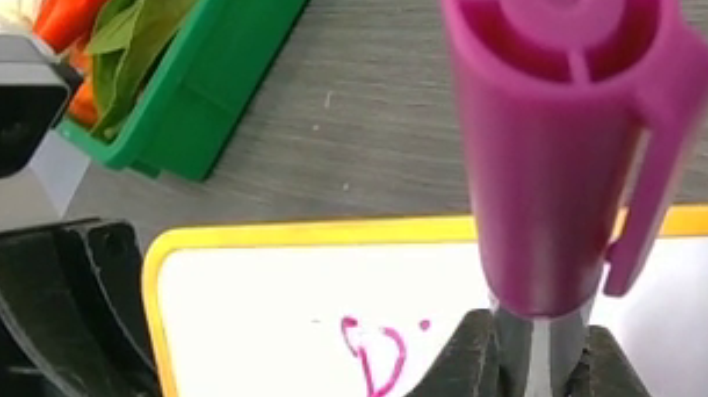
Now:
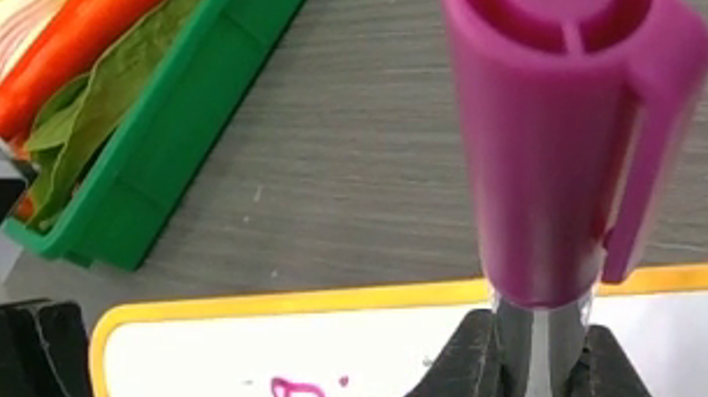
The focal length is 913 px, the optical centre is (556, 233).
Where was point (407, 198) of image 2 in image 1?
hidden
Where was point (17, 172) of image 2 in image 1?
[57, 78]
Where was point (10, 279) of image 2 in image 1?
[80, 190]
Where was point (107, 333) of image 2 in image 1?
[161, 259]
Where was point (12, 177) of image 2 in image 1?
[52, 84]
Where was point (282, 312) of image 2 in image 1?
[351, 242]
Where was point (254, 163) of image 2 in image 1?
[322, 67]
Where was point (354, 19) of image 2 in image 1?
out of view
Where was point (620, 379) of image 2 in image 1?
on the gripper
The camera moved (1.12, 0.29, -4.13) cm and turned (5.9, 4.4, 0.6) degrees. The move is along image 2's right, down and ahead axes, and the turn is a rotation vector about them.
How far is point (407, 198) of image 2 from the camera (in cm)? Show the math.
Same point in image 1: hidden, so can't triangulate
Depth ≈ 47.4 cm
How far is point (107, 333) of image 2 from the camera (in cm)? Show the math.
Same point in image 1: (161, 259)
Lens distortion: small
Corrected for the turn = (161, 259) rotated by (-5.9, -4.4, -0.6) degrees = (72, 361)
Parallax in x = 72 − 107 = -35 px
Pixels from centre = 72 − 556 = -484 px
Depth = (focal length × move right − pixels from centre × move ahead) / parallax = (913 × 1.12 − (-484) × (-4.13)) / (-35) = (1022.56 − 1998.92) / (-35) = -976.36 / (-35) = 27.9 cm
